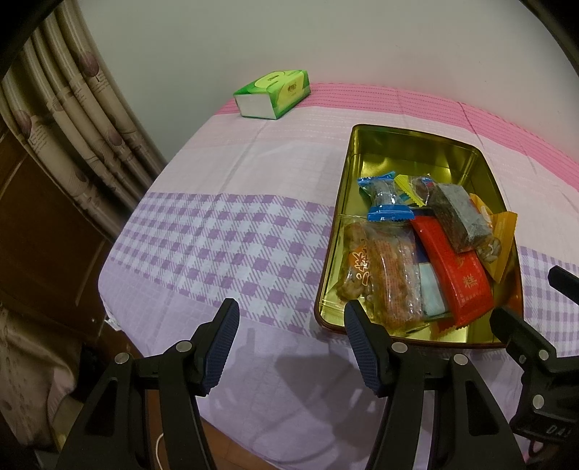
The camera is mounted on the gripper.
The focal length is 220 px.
Input: how far between the dark bar near (x=460, y=216) and the green tissue pack near (x=274, y=92)
No need to be exact.
Output: 14 inches
Input: How far does the camera sit from the dark bar near (x=460, y=216)? No need to be exact.
Output: 6 inches
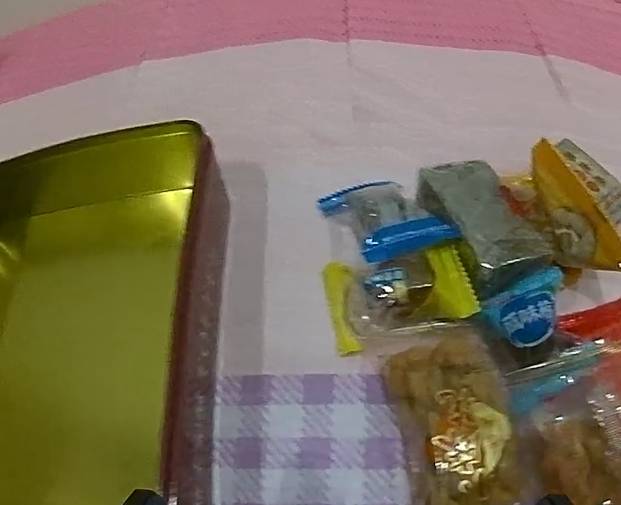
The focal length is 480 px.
Input: how far between the yellow pouch near (x=581, y=214) and the spot at pixel (x=136, y=368)
No need to be exact.
Output: 8 inches
Input: How far does the camera sit from the grey bar near (x=479, y=222)? No need to be exact.
Output: 8 inches
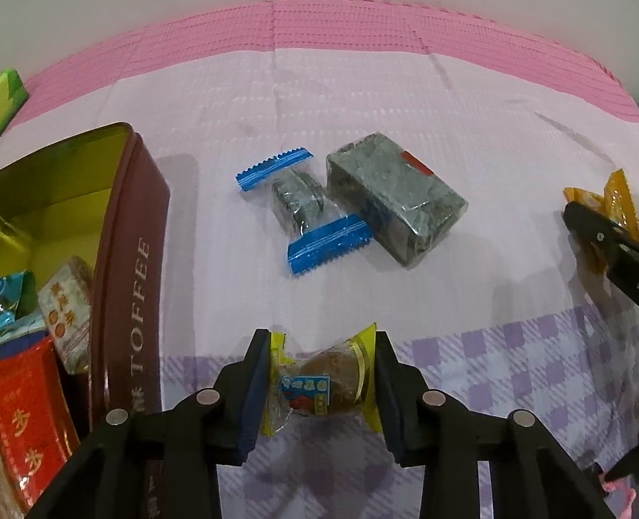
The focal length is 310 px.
Input: how far between the spot at pixel (x=234, y=146) and the open dark-red toffee tin near (x=136, y=269)
No need to be exact.
Output: 4 inches
Input: How far does the camera sit from the spot at pixel (x=458, y=288)? No need to be exact.
Output: 5 inches
